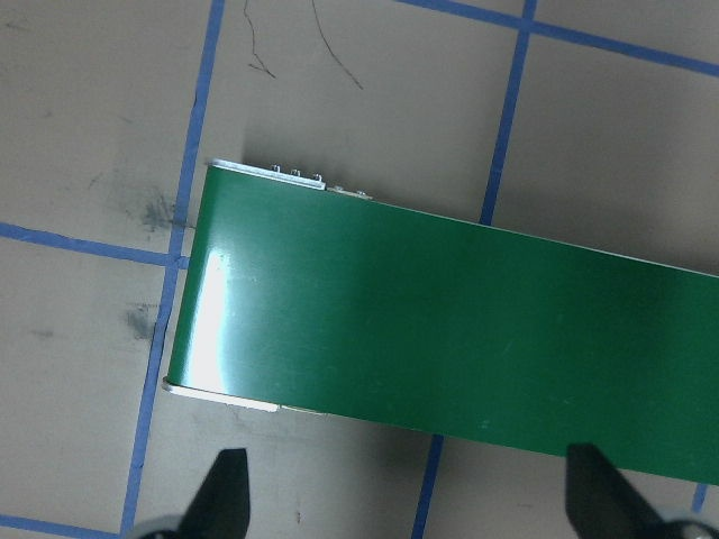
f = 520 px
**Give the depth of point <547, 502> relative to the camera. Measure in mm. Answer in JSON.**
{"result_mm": 448}

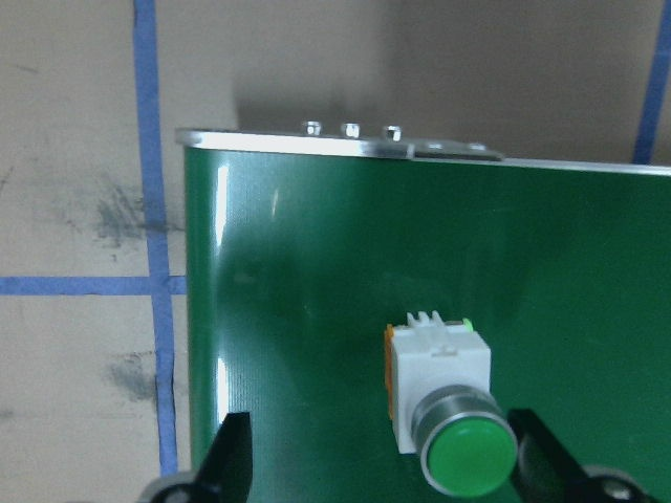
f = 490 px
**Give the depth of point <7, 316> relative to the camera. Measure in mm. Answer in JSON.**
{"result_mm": 248}

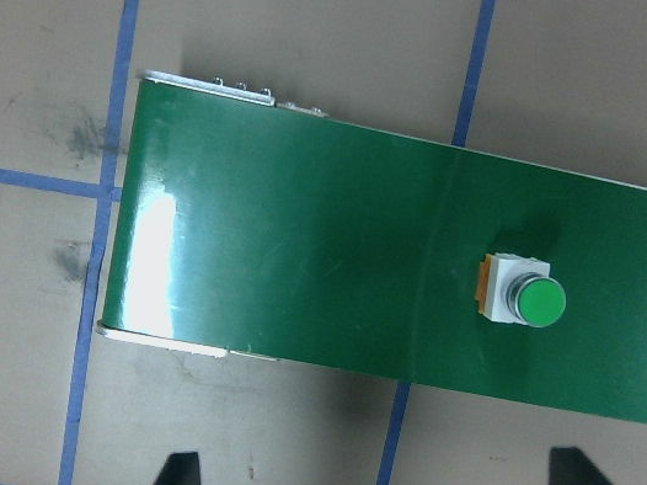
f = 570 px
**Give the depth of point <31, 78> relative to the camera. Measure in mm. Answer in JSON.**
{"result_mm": 395}

